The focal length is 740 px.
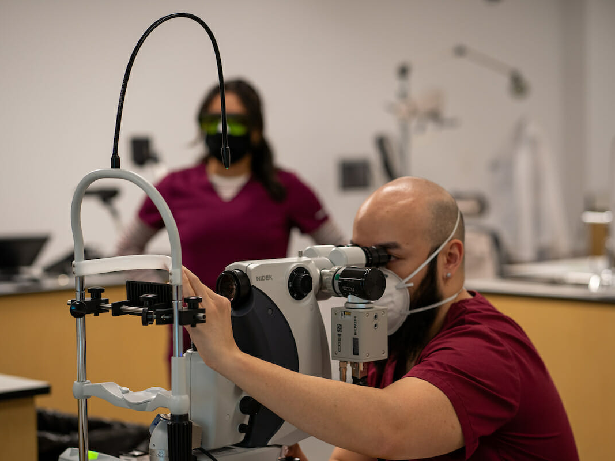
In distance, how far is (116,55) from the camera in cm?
406

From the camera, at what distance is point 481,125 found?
6079 mm

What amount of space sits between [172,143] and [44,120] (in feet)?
2.43

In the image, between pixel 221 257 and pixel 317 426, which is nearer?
pixel 317 426

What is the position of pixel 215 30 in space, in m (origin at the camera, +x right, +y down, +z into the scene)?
(-0.57, -1.23, 4.54)

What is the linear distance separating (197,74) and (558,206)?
3.06m

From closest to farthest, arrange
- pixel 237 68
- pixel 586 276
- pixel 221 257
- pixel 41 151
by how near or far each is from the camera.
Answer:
pixel 221 257 < pixel 586 276 < pixel 41 151 < pixel 237 68

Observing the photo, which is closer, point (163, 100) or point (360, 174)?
point (163, 100)

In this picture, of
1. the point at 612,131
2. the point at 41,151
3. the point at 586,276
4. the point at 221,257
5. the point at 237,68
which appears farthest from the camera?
the point at 612,131

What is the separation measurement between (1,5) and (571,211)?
5083mm

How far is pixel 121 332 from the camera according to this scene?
10.2 feet

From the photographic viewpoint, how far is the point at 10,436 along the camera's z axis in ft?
5.82

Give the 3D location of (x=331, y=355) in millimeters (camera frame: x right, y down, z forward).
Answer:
(35, 184, 1082)

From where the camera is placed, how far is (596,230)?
555 cm

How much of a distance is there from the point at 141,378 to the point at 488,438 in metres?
2.25

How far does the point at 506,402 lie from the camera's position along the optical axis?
1142 mm

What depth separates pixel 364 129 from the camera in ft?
17.3

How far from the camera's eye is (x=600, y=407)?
2.60 metres

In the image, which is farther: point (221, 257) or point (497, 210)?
point (497, 210)

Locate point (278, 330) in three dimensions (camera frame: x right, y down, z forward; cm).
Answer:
(-4, 14, 103)

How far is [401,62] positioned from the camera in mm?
5515

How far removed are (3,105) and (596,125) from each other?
5122mm

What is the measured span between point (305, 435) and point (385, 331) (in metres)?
0.20
